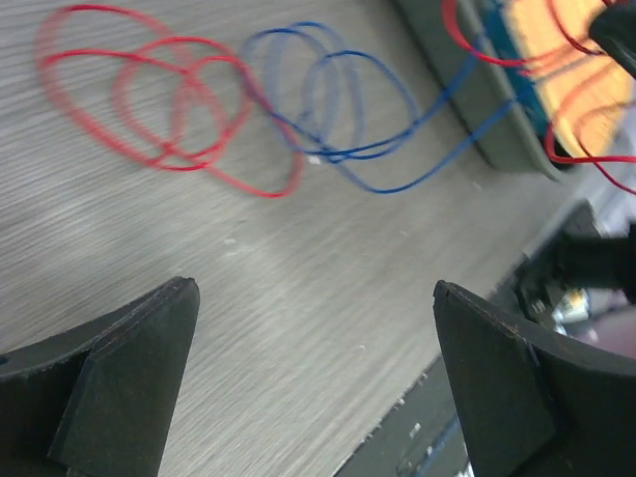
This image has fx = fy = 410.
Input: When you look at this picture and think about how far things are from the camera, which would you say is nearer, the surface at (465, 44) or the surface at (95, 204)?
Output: the surface at (95, 204)
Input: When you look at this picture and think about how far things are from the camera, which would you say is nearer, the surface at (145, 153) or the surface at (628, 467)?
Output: the surface at (628, 467)
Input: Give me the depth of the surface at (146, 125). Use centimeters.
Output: 21.0 centimetres
